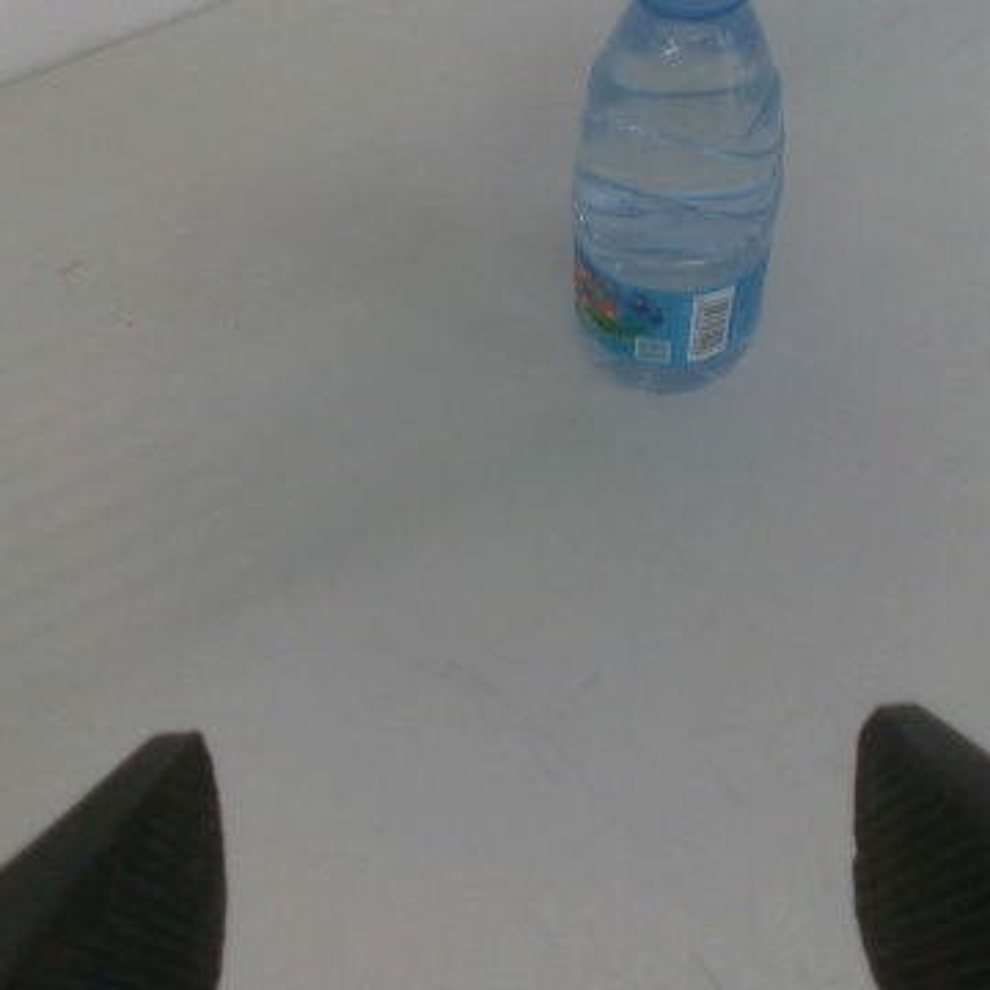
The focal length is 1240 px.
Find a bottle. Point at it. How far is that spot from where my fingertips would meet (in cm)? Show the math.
Where the fingertips would meet: at (548, 818), depth: about 11.9 cm
Bottle: at (680, 136), depth: about 33.2 cm
Ahead = object depth - fingertip depth = 33.2 - 11.9 = 21.3 cm
Right of the fingertips: about 4.2 cm
Down from the fingertips: about -12.6 cm
Total distance = sqrt(ahead^2 + right^2 + down^2) = sqrt(21.3^2 + 4.2^2 + (-12.6)^2) = 25.1 cm
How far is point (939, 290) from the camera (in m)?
0.454
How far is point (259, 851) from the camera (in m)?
0.358
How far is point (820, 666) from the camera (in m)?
0.376
